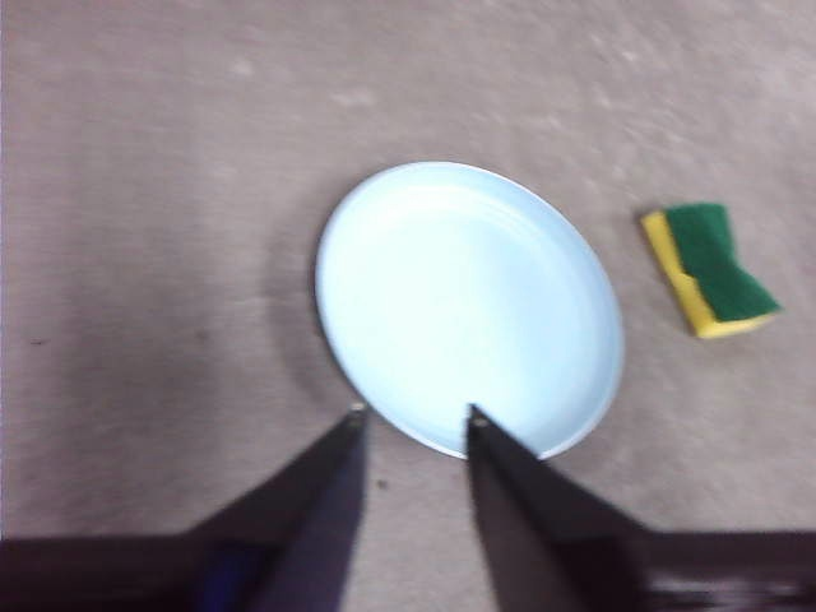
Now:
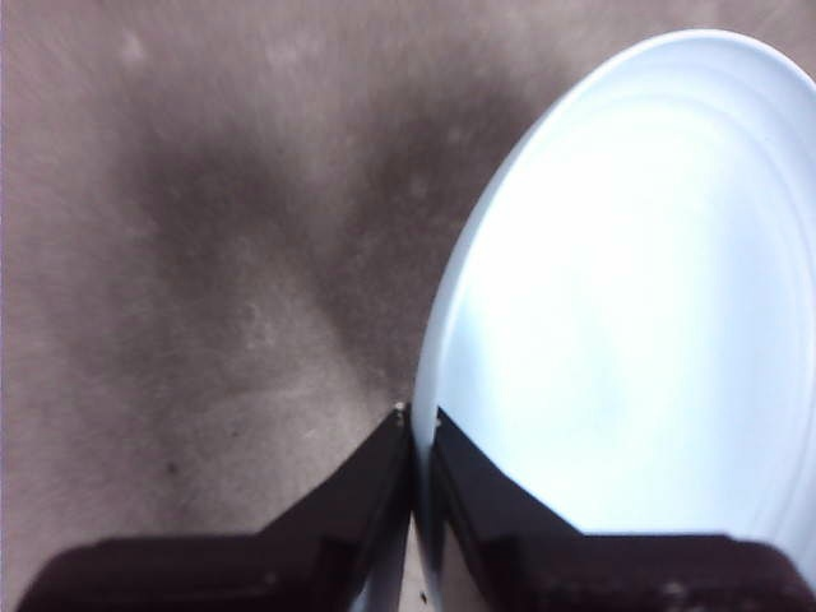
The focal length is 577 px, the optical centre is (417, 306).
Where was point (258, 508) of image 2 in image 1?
[267, 383]
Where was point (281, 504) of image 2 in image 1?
[286, 385]
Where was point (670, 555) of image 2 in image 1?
on the gripper
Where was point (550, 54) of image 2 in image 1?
[523, 144]
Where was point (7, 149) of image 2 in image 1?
[131, 96]
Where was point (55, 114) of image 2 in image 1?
[172, 85]
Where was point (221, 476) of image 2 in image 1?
[242, 352]
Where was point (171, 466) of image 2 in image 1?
[204, 335]
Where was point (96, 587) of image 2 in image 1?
on the gripper
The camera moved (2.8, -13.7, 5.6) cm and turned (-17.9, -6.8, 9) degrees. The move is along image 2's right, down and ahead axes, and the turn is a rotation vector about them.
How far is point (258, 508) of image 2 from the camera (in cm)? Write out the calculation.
Same point in image 1: (267, 383)
Lens distortion: small
Corrected for the turn = (267, 383) rotated by (17.9, 6.8, -9) degrees = (338, 219)
Disparity in y = 219 - 508 = -289 px
Pixels from centre = 219 - 306 = -87 px
Depth = (focal length * move down - pixels from centre * move ahead) / disparity = (577 * (-13.7) - (-87) * 5.6) / (-289) = (-7904.9 - (-487.2)) / (-289) = -7417.7 / (-289) = 25.7 cm
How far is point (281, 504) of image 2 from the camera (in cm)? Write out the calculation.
Same point in image 1: (286, 385)
Lens distortion: small
Corrected for the turn = (286, 385) rotated by (17.9, 6.8, -9) degrees = (356, 218)
Disparity in y = 218 - 504 = -286 px
Pixels from centre = 218 - 306 = -88 px
Depth = (focal length * move down - pixels from centre * move ahead) / disparity = (577 * (-13.7) - (-88) * 5.6) / (-286) = (-7904.9 - (-492.8)) / (-286) = -7412.1 / (-286) = 25.9 cm
